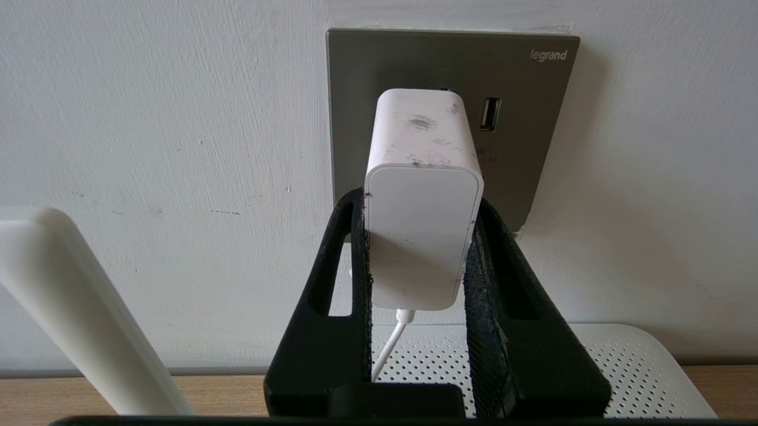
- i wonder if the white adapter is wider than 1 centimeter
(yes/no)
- yes
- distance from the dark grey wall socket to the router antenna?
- The distance is about 15.0 centimeters.
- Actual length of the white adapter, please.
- 7.5 centimeters or so.
